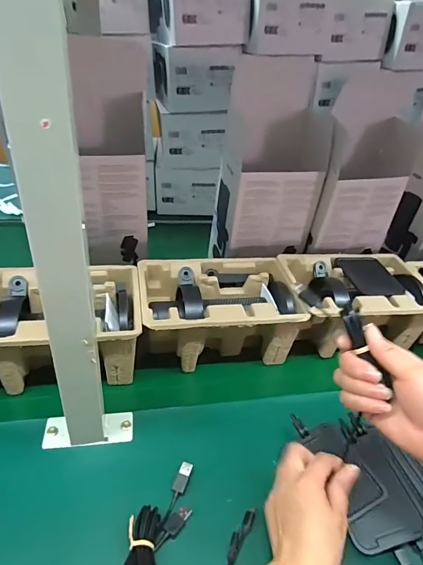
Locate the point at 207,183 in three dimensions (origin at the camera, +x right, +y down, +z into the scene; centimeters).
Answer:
(-0.9, -22.1, 85.4)

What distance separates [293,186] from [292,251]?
0.123 m

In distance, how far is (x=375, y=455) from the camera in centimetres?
43.9

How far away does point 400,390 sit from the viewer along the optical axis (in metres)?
0.327

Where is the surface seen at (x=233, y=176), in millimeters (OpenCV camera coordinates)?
(36, -170, 612)

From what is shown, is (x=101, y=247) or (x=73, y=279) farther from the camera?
(x=101, y=247)

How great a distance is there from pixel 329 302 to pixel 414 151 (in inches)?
14.26

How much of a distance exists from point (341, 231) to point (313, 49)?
1.248 ft

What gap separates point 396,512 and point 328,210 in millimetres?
423

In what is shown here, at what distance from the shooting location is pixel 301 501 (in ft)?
1.147

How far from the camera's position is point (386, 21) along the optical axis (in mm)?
777

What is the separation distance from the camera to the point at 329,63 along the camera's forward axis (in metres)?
0.777

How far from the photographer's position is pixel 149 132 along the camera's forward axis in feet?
2.680

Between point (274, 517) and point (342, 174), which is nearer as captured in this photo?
point (274, 517)

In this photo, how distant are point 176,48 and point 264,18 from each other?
168 millimetres

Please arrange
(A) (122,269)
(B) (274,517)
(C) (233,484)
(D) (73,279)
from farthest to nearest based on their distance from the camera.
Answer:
(A) (122,269), (C) (233,484), (B) (274,517), (D) (73,279)

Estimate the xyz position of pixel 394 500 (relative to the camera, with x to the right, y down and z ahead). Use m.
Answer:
(0.195, 0.232, 0.406)

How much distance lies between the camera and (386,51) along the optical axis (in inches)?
31.43

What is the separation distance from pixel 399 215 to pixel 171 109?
498 millimetres

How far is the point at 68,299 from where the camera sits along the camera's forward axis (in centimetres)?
31.6

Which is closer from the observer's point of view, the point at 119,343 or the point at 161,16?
the point at 119,343

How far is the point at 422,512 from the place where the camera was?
0.393 metres

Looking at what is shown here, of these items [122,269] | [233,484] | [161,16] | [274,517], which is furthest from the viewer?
[161,16]
